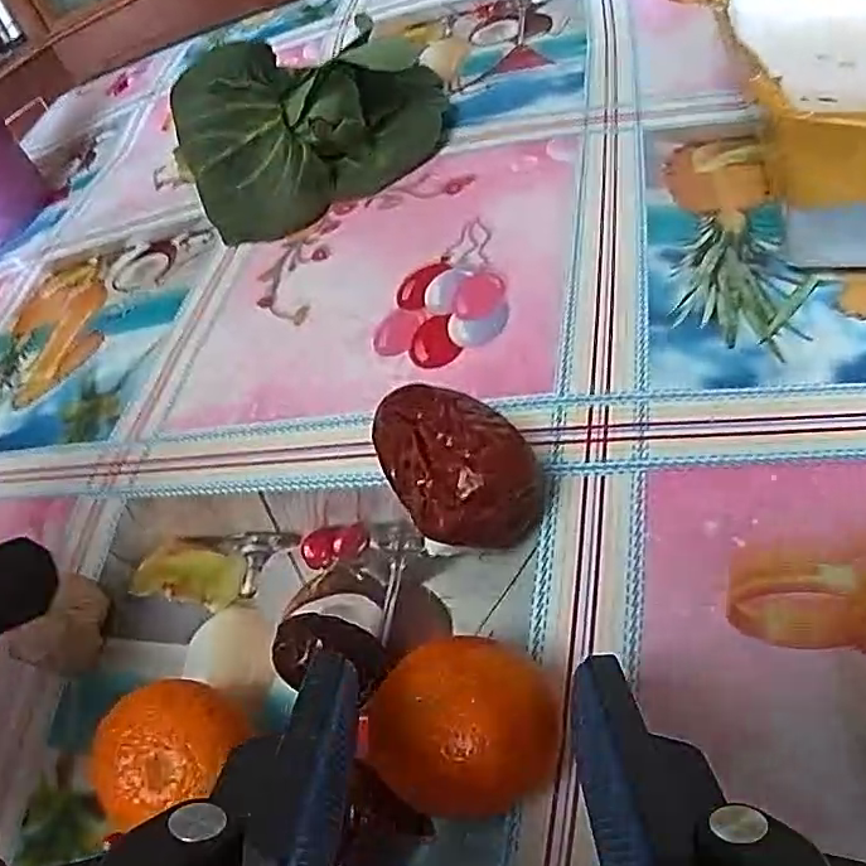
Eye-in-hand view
To get to the smooth bright orange tangerine, does the larger wrinkled dark-red date-like fruit seen at <456, 473> need to travel up or down in the frame?
down
Would the gripper, opening to 6 cm, be too small for the larger wrinkled dark-red date-like fruit seen at <456, 473>?
Nope
